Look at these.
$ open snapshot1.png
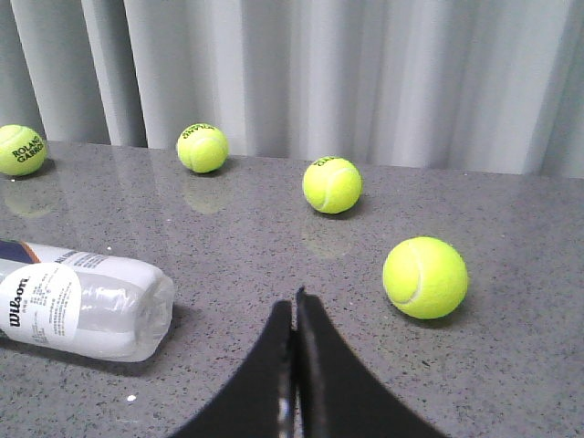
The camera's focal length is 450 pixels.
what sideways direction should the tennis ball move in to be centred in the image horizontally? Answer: Left.
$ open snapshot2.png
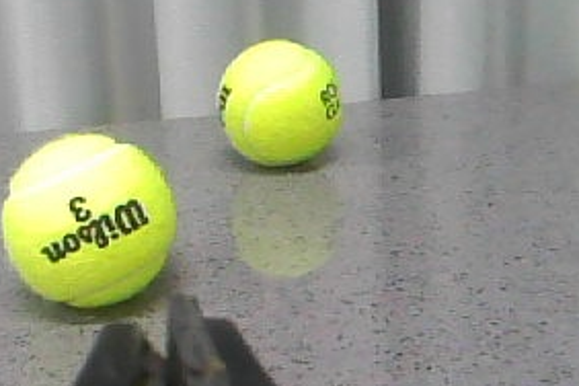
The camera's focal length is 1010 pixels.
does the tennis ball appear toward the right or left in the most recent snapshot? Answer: Left.
